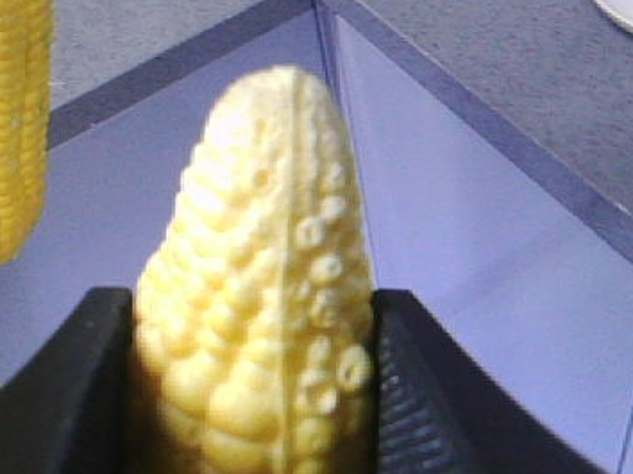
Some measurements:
Prompt: Depth-wise, which is further back, pixel (x=63, y=169) or pixel (x=92, y=374)?
Response: Pixel (x=63, y=169), it's more distant.

Prompt: Depth-wise, which is further back, pixel (x=167, y=292) or pixel (x=430, y=435)?
Response: Pixel (x=167, y=292), it's more distant.

Prompt: What's the distance between pixel (x=63, y=169) and pixel (x=86, y=340)?
Response: Roughly 66.8 cm in a straight line.

Prompt: So how far is pixel (x=92, y=374) from pixel (x=265, y=158)?
Response: About 3.4 cm, straight-line.

Prompt: Can you tell if pixel (x=265, y=158) is more than 5 cm away from the camera? Write 1 for yes and 0 for no.
Response: 1

